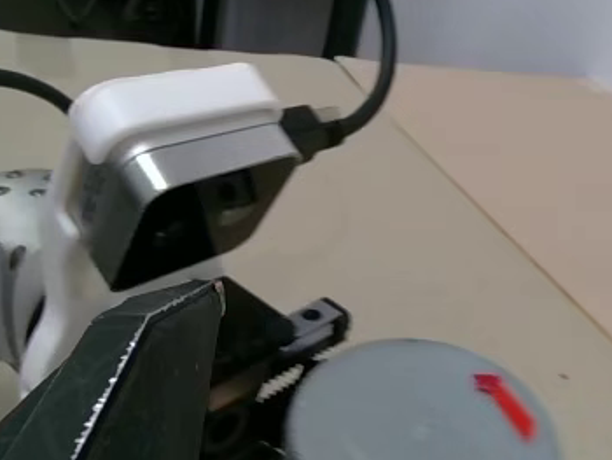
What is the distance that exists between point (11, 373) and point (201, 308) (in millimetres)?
241

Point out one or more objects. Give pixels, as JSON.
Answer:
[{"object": "lid", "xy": [425, 459]}]

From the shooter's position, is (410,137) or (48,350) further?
(410,137)

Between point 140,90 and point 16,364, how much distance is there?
0.119 meters

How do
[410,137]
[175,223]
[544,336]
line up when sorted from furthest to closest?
[410,137]
[544,336]
[175,223]

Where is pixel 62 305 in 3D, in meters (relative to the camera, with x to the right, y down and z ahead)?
(-0.056, 0.017, 0.165)

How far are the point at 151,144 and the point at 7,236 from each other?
8.9cm

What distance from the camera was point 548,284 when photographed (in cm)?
44.4

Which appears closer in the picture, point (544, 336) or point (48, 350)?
point (48, 350)

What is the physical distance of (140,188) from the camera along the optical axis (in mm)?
136

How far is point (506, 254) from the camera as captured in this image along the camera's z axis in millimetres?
465

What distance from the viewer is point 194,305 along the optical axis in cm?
9.4

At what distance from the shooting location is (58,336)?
0.545ft

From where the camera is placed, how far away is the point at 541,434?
12.5cm

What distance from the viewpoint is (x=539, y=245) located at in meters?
0.487

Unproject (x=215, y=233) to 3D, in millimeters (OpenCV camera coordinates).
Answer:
(-21, 1, 165)

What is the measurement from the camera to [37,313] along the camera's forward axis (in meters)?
0.199

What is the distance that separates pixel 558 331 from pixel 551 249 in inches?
4.01
